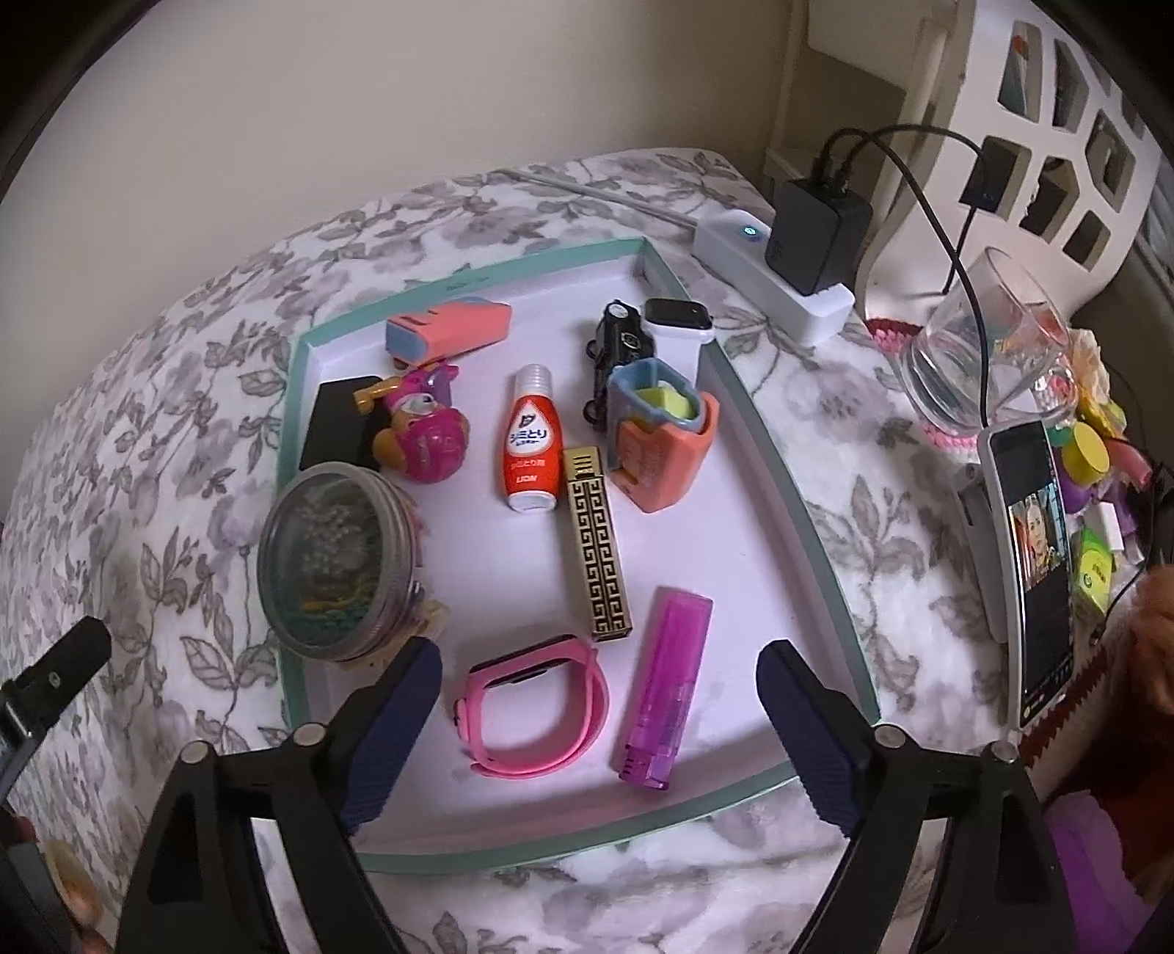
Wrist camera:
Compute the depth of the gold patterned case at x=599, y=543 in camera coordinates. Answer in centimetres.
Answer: 17.9 cm
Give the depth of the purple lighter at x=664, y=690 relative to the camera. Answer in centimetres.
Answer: 16.7 cm
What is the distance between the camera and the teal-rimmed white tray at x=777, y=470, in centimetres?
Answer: 18.7 cm
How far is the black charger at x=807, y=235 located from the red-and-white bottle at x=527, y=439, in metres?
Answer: 0.189 m
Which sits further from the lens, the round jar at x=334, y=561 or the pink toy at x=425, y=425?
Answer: The pink toy
